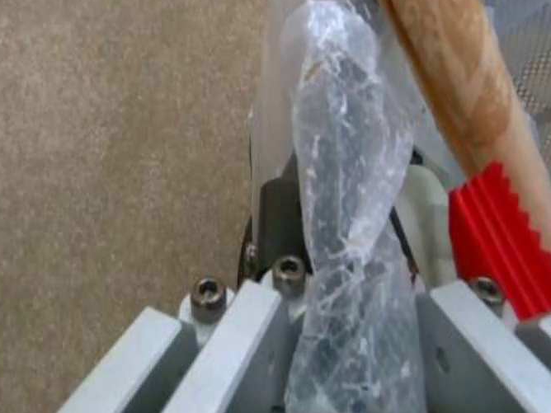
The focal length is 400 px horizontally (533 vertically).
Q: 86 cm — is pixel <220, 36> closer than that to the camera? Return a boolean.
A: true
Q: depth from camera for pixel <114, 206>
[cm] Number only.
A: 37.7
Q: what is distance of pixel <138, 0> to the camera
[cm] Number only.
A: 49.0
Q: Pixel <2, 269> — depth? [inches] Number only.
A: 13.3
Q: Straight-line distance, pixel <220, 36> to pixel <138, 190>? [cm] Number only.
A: 18.5
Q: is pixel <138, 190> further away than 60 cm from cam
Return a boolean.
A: false
